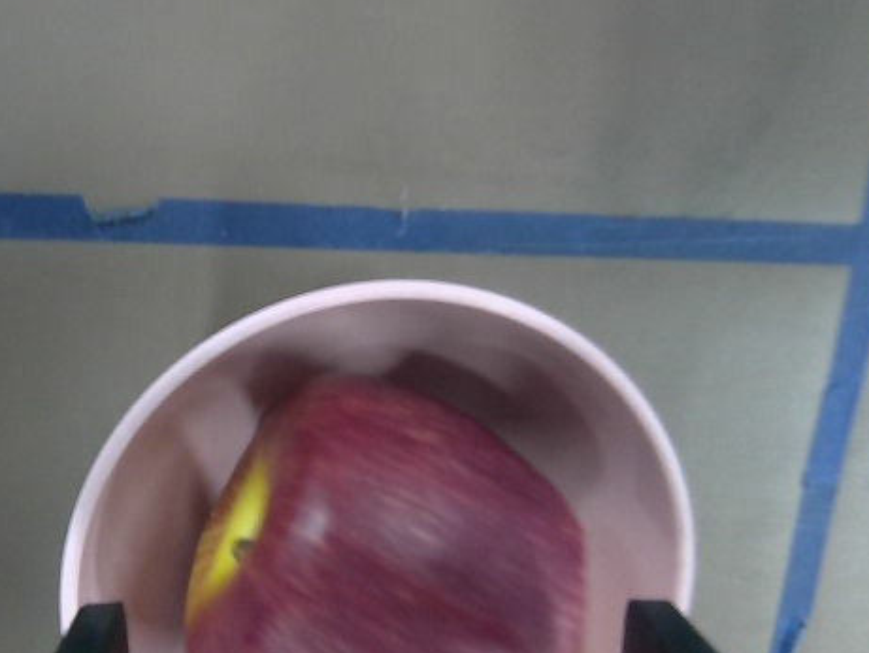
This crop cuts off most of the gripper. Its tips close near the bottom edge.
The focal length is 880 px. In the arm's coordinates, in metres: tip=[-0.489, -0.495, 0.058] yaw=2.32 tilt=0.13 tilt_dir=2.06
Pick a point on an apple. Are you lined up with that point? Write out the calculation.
Apple: at (383, 601)
Going straight down, the gripper lands at: (366, 617)
Gap right in the picture ≈ 0.003 m
Gap up in the picture ≈ 0.002 m
Picture right, in the arm's axes = (cos(yaw), sin(yaw)) = (cos(2.32), sin(2.32)) = (-0.681, 0.732)
Picture up, in the arm's axes = (-sin(yaw), cos(yaw)) = (-0.732, -0.681)
Move = gap right × picture right + gap up × picture up = 0.003 × (-0.681, 0.732) + 0.002 × (-0.732, -0.681) = (-0.004, 0.001) m
New position = tip + move = (-0.489, -0.495) + (-0.004, 0.001) = (-0.493, -0.494) m
Length of the move = √((-0.004)² + 0.001²) = 0.004 m
Lined up (within 0.02 m)? 0.004 < 0.02, so yes
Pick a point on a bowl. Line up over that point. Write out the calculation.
Bowl: at (479, 351)
Going straight down, the gripper lands at: (366, 617)
Gap right in the picture ≈ 0.032 m
Gap up in the picture ≈ 0.042 m
Picture right, in the arm's axes = (cos(yaw), sin(yaw)) = (cos(2.32), sin(2.32)) = (-0.681, 0.732)
Picture up, in the arm's axes = (-sin(yaw), cos(yaw)) = (-0.732, -0.681)
Move = gap right × picture right + gap up × picture up = 0.032 × (-0.681, 0.732) + 0.042 × (-0.732, -0.681) = (-0.053, -0.005) m
New position = tip + move = (-0.489, -0.495) + (-0.053, -0.005) = (-0.542, -0.500) m
Length of the move = √((-0.053)² + (-0.005)²) = 0.053 m
Lined up to begin with (within 0.02 m)? 0.053 ≥ 0.02, so no
